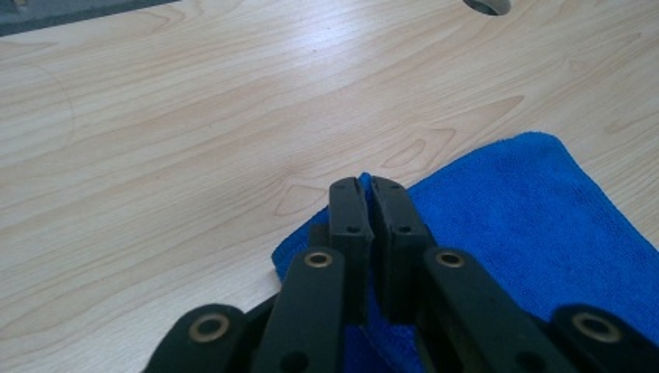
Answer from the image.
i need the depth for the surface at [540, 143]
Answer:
About 21.5 cm.
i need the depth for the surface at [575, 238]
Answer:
About 19.2 cm.
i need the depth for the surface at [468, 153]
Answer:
About 20.9 cm.
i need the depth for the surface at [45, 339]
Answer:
About 13.6 cm.
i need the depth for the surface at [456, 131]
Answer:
About 22.2 cm.
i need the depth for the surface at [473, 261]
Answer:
About 7.3 cm.
